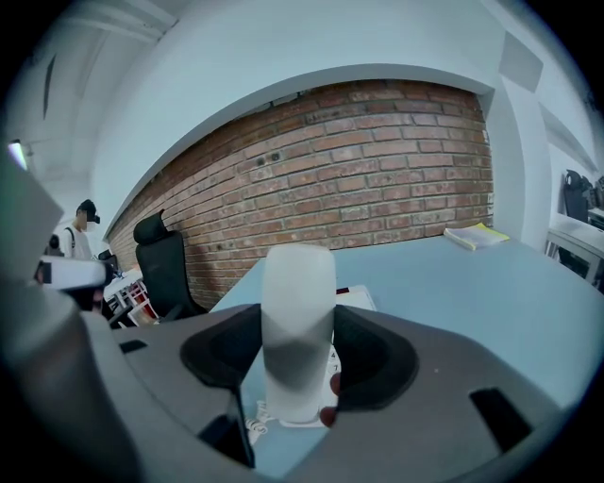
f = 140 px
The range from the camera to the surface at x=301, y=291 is 0.09 metres.
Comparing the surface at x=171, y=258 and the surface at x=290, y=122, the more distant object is the surface at x=171, y=258.
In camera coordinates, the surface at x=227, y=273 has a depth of 0.82 metres.
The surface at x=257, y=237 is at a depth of 0.69 metres.
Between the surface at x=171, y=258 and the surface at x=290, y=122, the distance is 0.94 metres.
